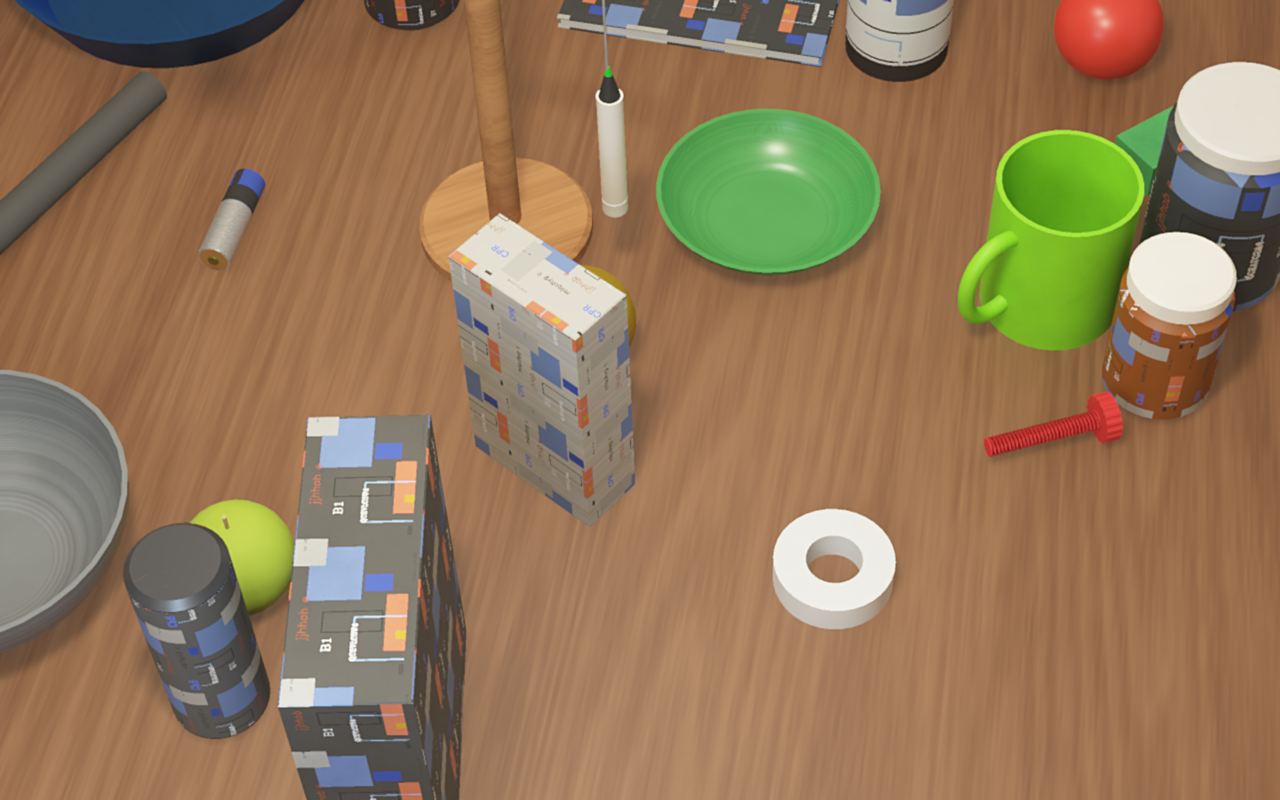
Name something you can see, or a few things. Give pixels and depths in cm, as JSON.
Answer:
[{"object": "can", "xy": [198, 629], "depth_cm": 109.0}, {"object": "marker", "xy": [612, 146], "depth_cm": 125.7}]

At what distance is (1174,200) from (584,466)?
1.258ft

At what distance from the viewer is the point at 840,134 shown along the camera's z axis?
4.596 feet

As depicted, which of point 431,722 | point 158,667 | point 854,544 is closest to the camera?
point 431,722

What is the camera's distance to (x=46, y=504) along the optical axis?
1.267 metres

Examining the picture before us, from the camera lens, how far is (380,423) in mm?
1055

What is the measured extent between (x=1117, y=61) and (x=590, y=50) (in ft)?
1.151

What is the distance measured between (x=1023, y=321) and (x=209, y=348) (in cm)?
49.3

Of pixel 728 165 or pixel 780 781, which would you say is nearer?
pixel 780 781

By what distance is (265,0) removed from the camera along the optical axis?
1.530m

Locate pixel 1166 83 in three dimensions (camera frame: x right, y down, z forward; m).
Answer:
(0.350, -0.210, 1.463)

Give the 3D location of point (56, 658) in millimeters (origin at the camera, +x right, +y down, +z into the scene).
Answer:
(-321, 142, 1211)

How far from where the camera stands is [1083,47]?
142.9 centimetres

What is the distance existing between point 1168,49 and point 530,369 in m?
0.560

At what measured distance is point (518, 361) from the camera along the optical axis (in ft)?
3.877

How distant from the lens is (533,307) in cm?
113.5

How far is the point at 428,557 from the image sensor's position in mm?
1034

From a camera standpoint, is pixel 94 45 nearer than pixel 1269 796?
No
